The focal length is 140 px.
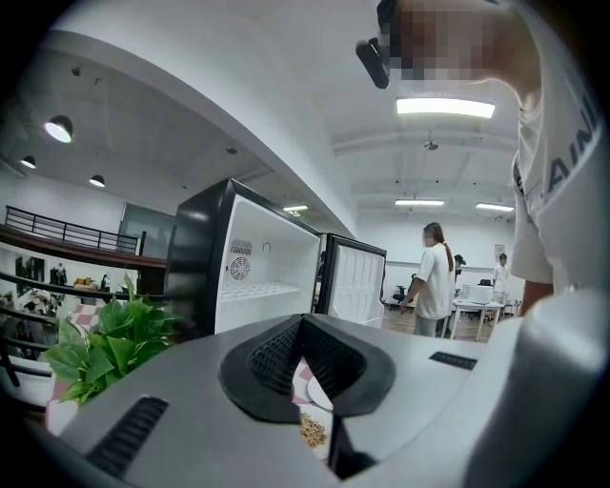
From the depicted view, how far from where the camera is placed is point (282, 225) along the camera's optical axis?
1.221 ft

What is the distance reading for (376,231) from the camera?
418.3 centimetres

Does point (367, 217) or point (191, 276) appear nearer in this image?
point (191, 276)

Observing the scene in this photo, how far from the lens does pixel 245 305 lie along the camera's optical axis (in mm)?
502

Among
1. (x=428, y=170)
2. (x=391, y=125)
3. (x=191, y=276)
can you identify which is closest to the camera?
(x=191, y=276)

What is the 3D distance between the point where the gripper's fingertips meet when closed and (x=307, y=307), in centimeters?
43.9

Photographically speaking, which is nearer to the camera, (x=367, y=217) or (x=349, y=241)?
(x=349, y=241)

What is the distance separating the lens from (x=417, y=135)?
1701mm

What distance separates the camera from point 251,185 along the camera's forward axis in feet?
12.461

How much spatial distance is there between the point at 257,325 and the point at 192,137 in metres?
3.267

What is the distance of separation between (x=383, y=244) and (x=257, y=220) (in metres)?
4.478

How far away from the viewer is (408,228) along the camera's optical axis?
3728 mm

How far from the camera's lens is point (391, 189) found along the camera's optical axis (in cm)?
336.7

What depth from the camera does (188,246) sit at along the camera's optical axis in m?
0.253

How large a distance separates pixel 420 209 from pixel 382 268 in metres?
4.206

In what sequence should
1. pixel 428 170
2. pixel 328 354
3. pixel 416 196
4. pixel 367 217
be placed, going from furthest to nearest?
pixel 367 217
pixel 416 196
pixel 428 170
pixel 328 354

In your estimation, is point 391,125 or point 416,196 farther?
point 416,196

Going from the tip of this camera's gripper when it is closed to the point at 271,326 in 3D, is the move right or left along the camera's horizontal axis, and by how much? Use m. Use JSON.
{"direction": "left", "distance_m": 0.028}

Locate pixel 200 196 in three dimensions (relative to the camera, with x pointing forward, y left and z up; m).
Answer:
(0.260, 0.215, 0.101)

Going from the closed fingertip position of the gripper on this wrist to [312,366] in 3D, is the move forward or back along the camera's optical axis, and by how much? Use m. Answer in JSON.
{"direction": "back", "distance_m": 0.024}

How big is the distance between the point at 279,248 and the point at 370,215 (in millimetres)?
4466

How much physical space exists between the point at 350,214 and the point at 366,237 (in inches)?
42.59

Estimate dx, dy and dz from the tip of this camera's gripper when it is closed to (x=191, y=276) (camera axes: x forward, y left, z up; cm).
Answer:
(11.7, 21.5, -0.7)

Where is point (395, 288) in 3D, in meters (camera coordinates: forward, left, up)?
(3.653, -2.683, -1.276)

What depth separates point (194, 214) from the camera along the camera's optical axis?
0.854ft

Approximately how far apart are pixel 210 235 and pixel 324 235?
1.335ft

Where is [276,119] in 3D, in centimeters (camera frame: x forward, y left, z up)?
(123.6, 26.8, 132.7)
